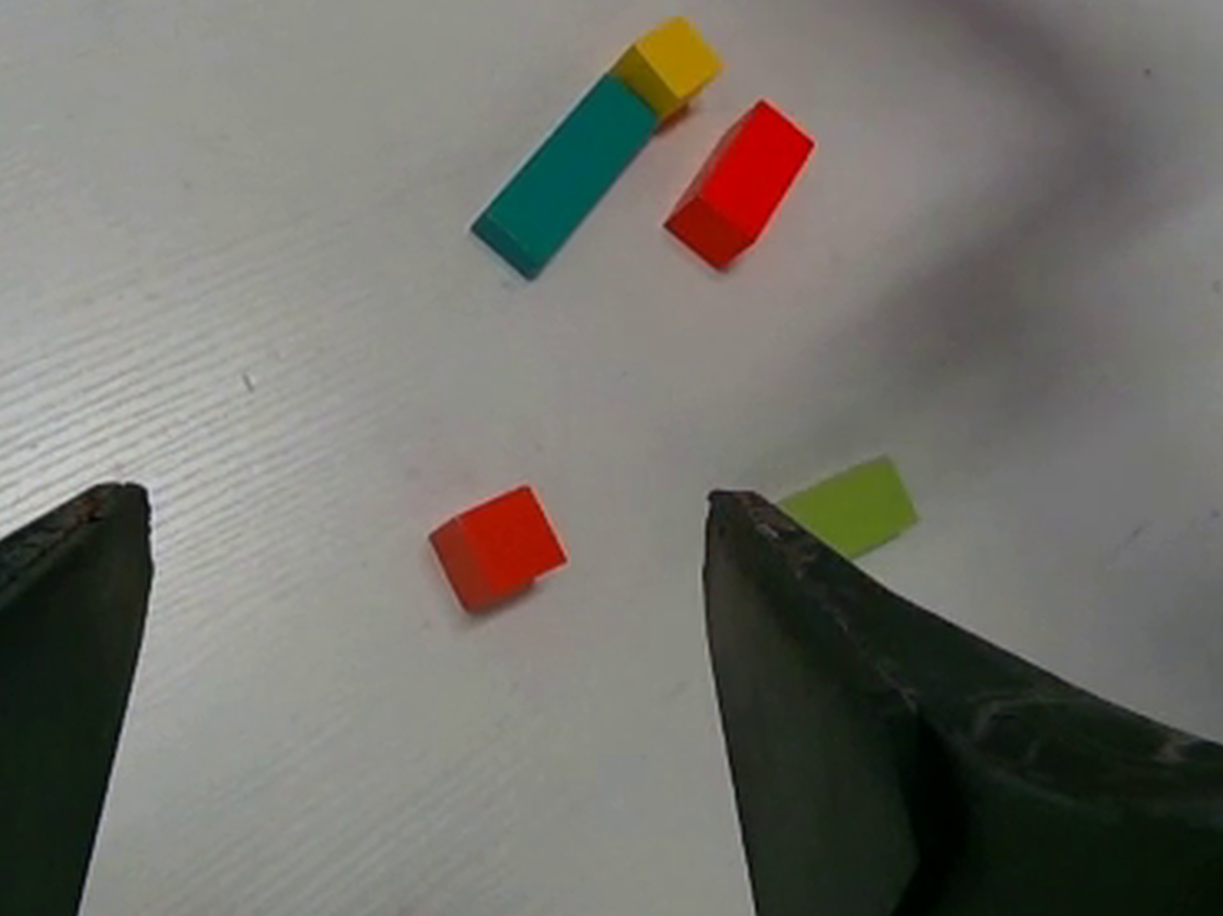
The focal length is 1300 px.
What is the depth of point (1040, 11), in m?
0.54
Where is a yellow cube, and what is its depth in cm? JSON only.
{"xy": [670, 64], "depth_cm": 43.0}
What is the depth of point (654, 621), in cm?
39.0
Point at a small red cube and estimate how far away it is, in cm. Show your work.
Position in the image: (496, 548)
Edge pixels: (447, 576), (547, 526)
Apparent size = sqrt((547 - 447)^2 + (576 - 526)^2) = 112 px
True size: about 3.1 cm
Depth = focal length * true size / apparent size = 1300 * 3.1 / 112 = 36.0 cm
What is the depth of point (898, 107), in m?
0.49
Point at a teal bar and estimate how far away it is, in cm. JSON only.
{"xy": [604, 130], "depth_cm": 42.6}
